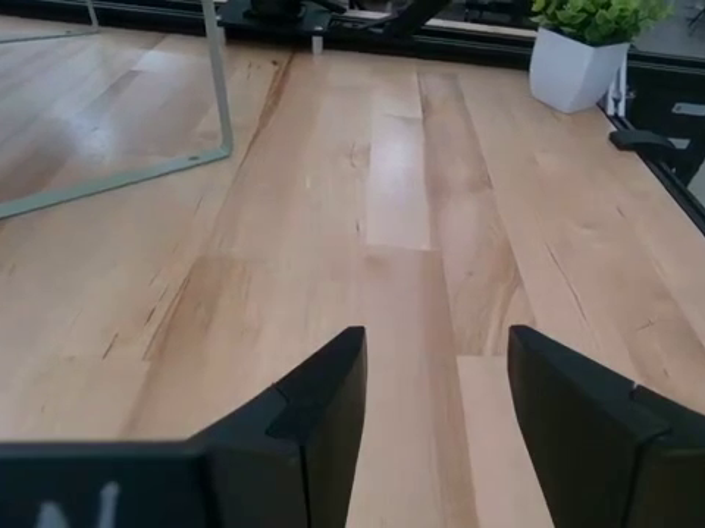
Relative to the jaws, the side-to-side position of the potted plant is 15.9 centimetres to the right.
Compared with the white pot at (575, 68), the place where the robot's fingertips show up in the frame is lower.
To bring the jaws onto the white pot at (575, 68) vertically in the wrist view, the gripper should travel 8.1 centimetres up.
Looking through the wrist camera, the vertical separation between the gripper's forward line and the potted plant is 11.1 centimetres up.
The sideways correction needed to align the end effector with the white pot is 15.5 centimetres to the right.
